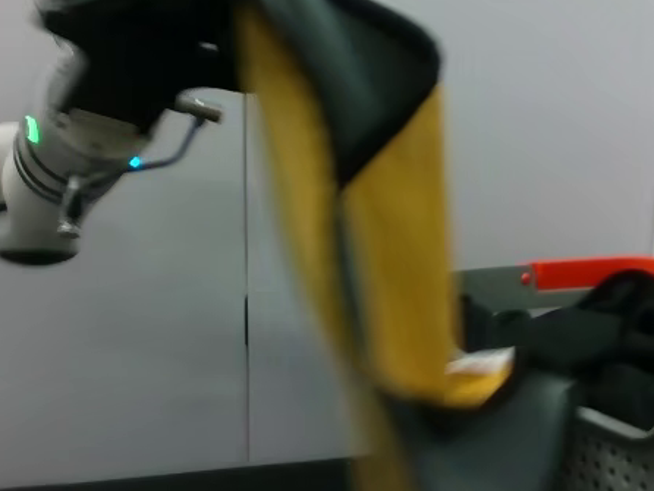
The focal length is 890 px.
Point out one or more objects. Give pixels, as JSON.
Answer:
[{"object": "towel", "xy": [393, 236]}]

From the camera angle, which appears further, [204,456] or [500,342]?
[204,456]

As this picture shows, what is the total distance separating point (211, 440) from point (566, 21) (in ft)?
1.633

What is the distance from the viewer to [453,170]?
2.653 feet

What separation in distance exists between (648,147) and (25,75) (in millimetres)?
562

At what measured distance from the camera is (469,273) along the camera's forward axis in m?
0.703

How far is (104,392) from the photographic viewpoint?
778mm

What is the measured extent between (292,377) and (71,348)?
0.634 feet

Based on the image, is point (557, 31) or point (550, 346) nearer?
point (550, 346)

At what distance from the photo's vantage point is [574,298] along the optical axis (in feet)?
2.453

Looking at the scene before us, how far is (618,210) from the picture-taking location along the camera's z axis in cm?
85.1

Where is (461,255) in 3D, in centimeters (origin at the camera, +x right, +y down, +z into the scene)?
(12.5, 1.0, 82.5)

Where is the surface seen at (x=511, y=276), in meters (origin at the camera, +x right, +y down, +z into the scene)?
(0.151, 0.025, 0.721)

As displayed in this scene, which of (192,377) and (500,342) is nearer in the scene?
(500,342)

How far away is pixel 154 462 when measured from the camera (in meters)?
0.799

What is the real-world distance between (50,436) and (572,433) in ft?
1.567

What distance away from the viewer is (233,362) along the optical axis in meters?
0.797

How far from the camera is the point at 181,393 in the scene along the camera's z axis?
2.599ft
